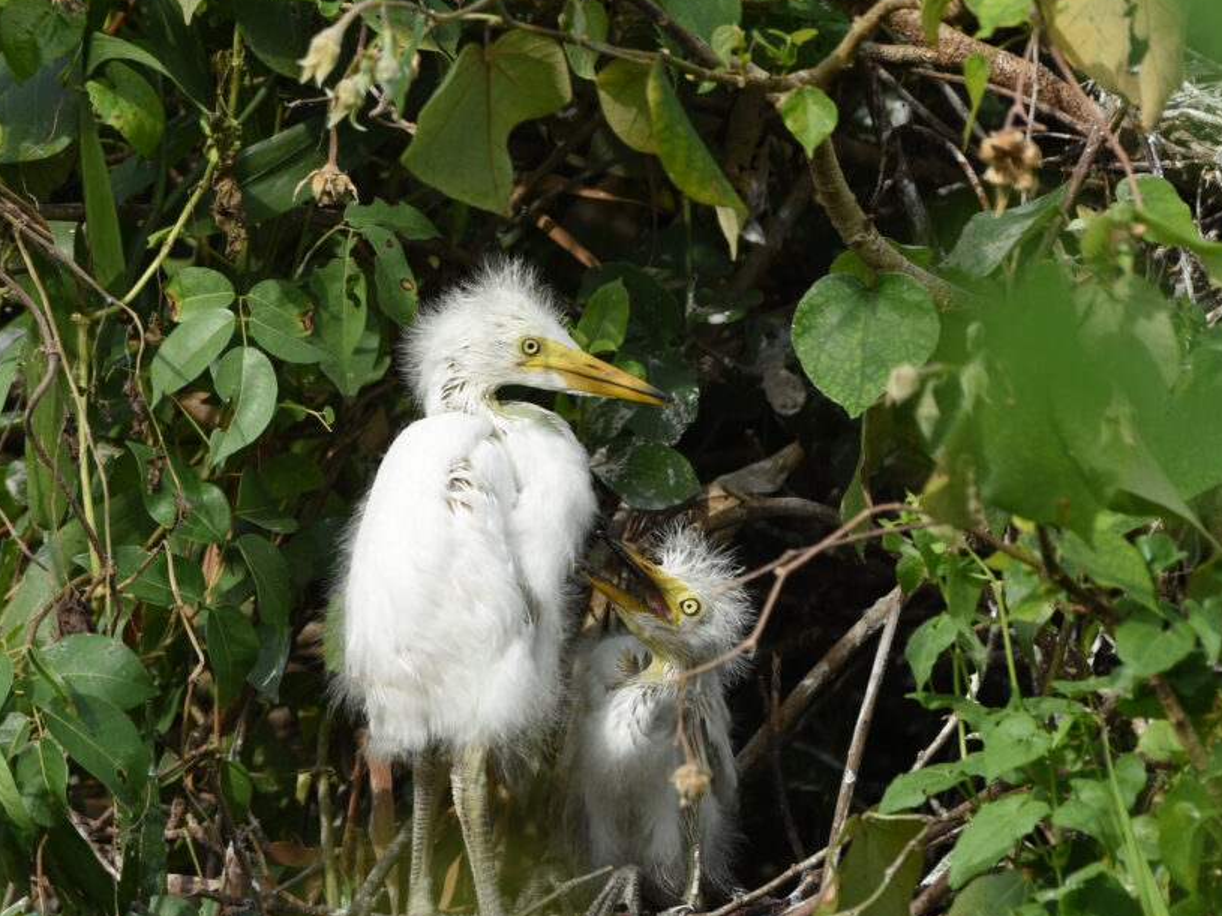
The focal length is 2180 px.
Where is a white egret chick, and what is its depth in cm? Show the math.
Pixel: (473, 556)
Endpoints: (422, 915), (510, 261)
Span in pixels = sqrt((510 - 422)**2 + (915 - 261)**2) = 660 px
Real span ~ 38.0 cm
Depth = focal length * real span / span in pixels = 2180 * 38.0 / 660 = 125.5 cm
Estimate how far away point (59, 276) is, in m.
1.220
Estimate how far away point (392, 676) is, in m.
1.237
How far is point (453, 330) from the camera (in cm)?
133.8
